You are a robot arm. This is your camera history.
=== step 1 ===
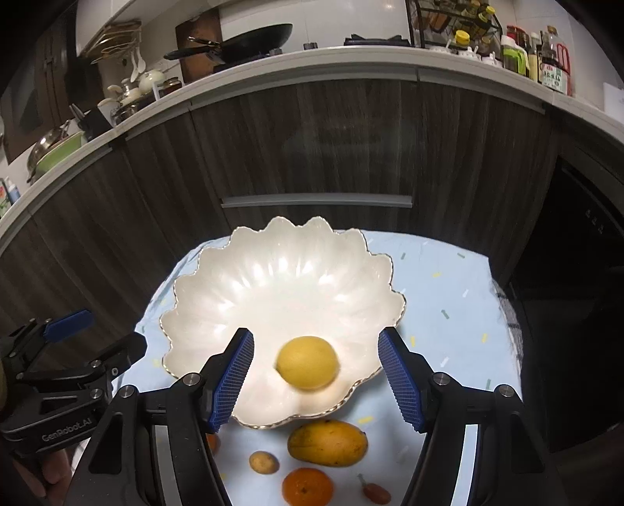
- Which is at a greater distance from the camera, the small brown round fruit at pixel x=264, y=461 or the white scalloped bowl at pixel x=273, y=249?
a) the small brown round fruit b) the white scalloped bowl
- b
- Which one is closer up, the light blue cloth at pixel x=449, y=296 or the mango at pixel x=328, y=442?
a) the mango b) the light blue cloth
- a
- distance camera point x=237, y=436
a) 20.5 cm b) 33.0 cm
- a
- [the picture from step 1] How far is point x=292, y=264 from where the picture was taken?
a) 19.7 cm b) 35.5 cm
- b
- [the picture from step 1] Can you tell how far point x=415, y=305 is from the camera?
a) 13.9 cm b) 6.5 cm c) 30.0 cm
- c
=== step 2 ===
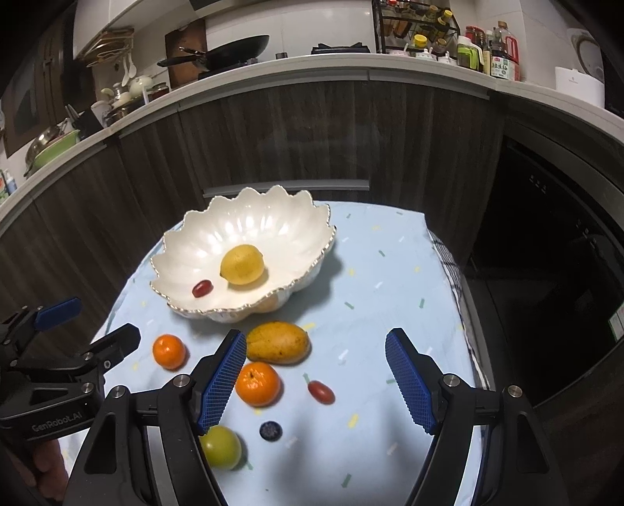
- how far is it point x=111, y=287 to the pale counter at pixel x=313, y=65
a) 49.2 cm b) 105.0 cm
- b
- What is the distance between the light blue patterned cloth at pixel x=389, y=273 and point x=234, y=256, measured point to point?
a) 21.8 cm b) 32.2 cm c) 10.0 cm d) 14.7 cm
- a
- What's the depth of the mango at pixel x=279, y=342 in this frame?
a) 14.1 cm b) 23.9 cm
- b
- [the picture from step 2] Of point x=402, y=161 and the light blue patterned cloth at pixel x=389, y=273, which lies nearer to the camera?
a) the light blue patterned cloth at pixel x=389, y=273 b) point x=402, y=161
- a
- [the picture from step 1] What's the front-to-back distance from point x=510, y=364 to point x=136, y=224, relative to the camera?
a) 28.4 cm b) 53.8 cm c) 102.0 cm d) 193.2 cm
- b
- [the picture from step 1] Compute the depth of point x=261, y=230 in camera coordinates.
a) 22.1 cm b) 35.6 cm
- b
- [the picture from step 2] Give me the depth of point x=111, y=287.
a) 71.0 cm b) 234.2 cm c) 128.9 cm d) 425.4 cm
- a
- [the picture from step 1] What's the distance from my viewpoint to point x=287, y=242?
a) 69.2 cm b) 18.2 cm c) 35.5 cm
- c
